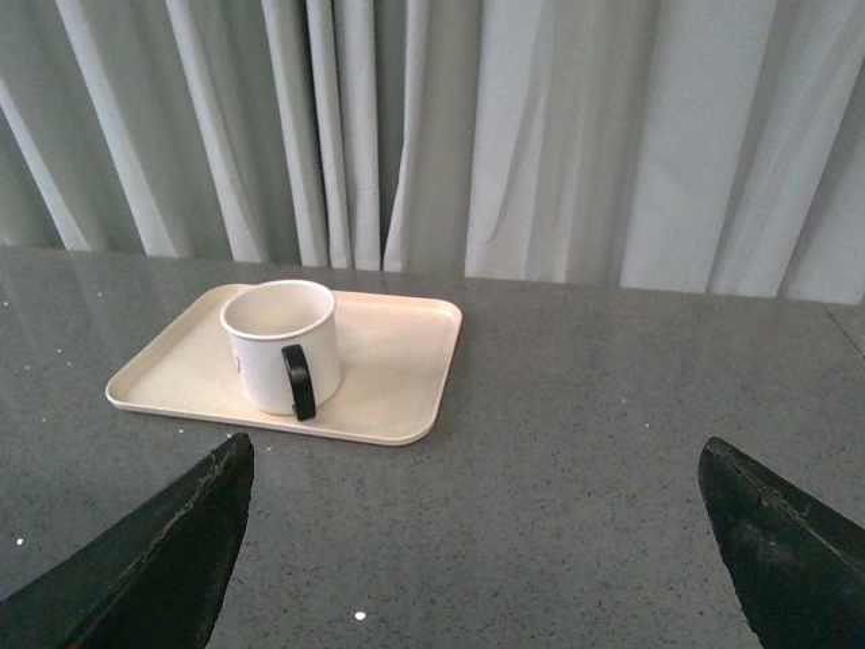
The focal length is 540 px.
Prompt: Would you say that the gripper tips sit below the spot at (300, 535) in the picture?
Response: no

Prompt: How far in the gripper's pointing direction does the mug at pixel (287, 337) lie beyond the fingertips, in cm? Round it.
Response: 28 cm

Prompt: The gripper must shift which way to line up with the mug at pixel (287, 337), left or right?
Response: left

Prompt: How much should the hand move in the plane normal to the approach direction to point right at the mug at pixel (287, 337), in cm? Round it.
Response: 12 cm to the left, 14 cm down

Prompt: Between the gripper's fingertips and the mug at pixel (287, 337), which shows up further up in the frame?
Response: the mug at pixel (287, 337)

